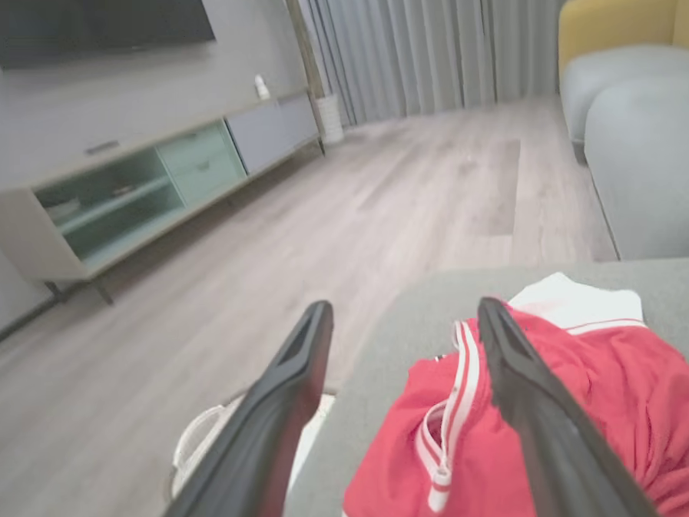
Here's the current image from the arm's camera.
Find how much deeper the spot at pixel column 377, row 70 is than the spot at pixel column 273, row 21 in this image.
A: 0.5m
B: 0.9m
Answer: A
For my depth test, please say which of the spot at pixel column 487, row 192 and the spot at pixel column 601, row 193 is the farther object.
A: the spot at pixel column 601, row 193
B: the spot at pixel column 487, row 192
Answer: B
Is it the spot at pixel column 542, row 475 or the spot at pixel column 28, row 241 that's closer to the camera?
A: the spot at pixel column 28, row 241
B: the spot at pixel column 542, row 475
Answer: B
How far away from the viewer does the spot at pixel column 501, row 173 sit?
A: 1.8m
B: 3.8m
C: 8.3m
Answer: A
So how far is the spot at pixel column 501, row 173 from the spot at pixel column 601, row 193?
A: 0.4m
B: 0.5m
C: 0.8m
D: 0.2m
Answer: C
